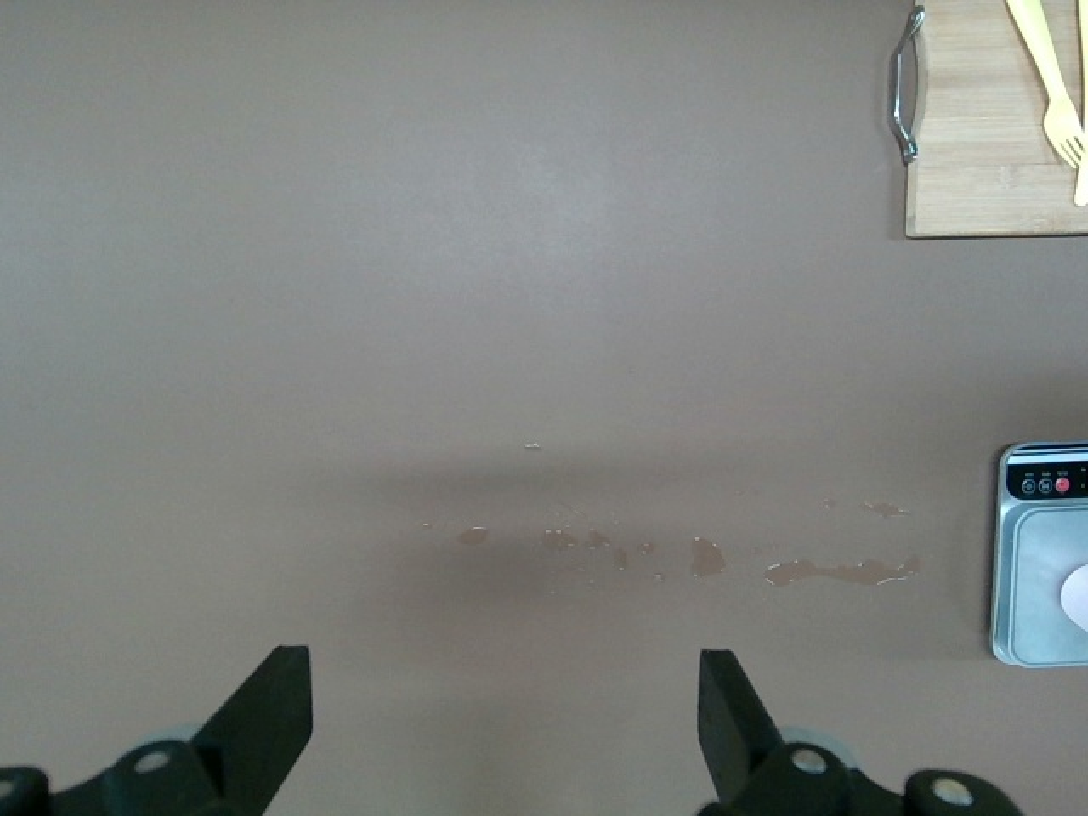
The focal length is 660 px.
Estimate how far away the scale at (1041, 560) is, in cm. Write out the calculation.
Actual size ≈ 19.4 cm
Edge pixels: (1039, 444), (1039, 667)
Apparent size = 667 − 444 = 223 px
Depth = focal length × actual size / apparent size = 660 × 19.4 / 223 = 57.4 cm
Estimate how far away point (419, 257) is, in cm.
54.9
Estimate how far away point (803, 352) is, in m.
0.563
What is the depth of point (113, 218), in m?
0.542
